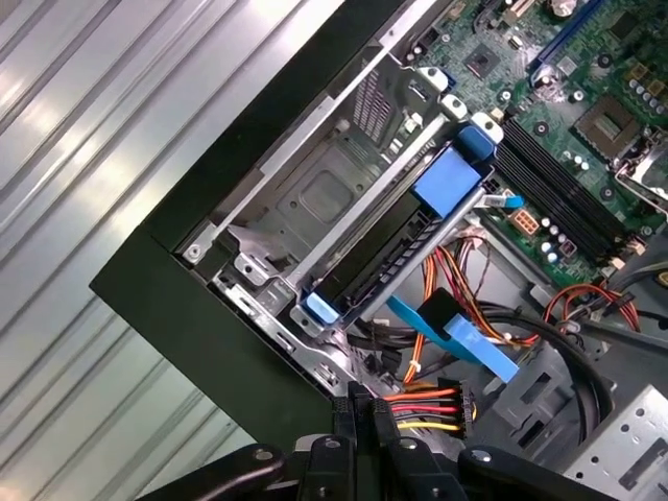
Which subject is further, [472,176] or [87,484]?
[87,484]

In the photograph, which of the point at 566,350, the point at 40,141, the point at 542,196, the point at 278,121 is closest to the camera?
the point at 278,121

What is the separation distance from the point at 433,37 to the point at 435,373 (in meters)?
0.27

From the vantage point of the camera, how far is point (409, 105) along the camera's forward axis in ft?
0.73

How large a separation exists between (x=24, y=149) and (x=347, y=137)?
0.906 feet

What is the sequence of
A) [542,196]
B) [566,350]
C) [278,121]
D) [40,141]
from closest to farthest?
[278,121] → [566,350] → [542,196] → [40,141]

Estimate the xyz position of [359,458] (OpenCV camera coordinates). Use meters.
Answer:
(0.007, 0.056, 0.113)

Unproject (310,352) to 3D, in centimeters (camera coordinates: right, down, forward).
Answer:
(-1.0, 4.2, 18.2)

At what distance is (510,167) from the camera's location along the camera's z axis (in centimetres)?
32.5

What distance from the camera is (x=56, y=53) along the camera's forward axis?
347 mm

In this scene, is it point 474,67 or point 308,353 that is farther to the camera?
point 474,67

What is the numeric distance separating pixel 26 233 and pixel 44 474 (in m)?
0.21

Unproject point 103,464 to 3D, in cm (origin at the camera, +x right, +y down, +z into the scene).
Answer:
(-20.1, 18.2, 35.6)

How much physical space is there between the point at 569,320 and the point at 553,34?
0.23 m

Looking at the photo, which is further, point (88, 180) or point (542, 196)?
point (88, 180)

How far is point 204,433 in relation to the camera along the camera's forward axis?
35.5cm

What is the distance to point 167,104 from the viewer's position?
1.147 ft

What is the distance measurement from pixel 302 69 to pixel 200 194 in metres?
0.07

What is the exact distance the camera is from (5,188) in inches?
13.80

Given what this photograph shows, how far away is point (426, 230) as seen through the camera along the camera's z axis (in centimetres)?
20.2

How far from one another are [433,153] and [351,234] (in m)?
0.06

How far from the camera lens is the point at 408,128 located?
0.25 meters

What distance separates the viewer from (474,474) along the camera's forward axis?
0.10 metres
